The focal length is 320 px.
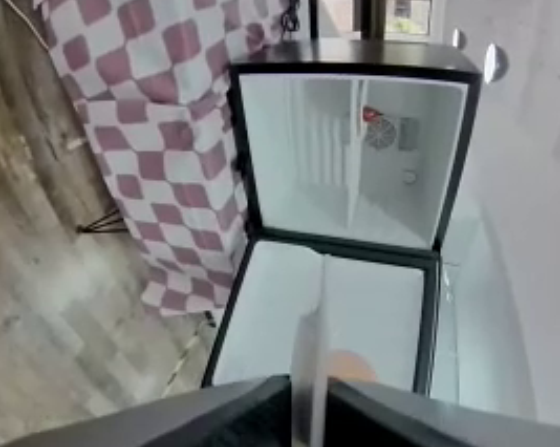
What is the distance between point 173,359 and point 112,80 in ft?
5.81

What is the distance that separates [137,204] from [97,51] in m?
0.37

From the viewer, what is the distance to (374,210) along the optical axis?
2.605ft

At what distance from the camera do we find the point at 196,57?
0.52 meters

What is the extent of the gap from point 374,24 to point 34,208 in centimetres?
128.1

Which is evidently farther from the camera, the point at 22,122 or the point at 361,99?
the point at 22,122

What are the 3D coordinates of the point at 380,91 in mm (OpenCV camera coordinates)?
(237, -319, 701)

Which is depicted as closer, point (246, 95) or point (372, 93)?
point (246, 95)

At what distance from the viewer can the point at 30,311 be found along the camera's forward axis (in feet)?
3.14

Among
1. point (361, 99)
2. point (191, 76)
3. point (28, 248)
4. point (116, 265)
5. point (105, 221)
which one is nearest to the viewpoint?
point (191, 76)

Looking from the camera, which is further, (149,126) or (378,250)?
(378,250)

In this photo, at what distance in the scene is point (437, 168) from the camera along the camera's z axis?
637mm

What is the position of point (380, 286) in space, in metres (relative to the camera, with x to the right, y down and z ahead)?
(0.217, 0.137, 0.655)

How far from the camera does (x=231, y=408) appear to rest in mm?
81

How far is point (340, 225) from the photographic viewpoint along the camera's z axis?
2.515 ft

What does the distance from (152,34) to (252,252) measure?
48.3cm

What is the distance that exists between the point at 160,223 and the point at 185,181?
7.09 inches

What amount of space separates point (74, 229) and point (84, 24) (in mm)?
837

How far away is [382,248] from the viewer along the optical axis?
698 millimetres

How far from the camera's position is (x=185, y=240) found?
0.79 metres

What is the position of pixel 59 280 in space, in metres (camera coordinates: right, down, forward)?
(-0.839, 0.212, 1.076)

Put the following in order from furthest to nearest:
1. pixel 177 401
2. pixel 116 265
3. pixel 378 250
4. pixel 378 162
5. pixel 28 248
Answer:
pixel 116 265 → pixel 28 248 → pixel 378 162 → pixel 378 250 → pixel 177 401

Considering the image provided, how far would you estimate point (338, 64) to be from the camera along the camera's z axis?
511 mm
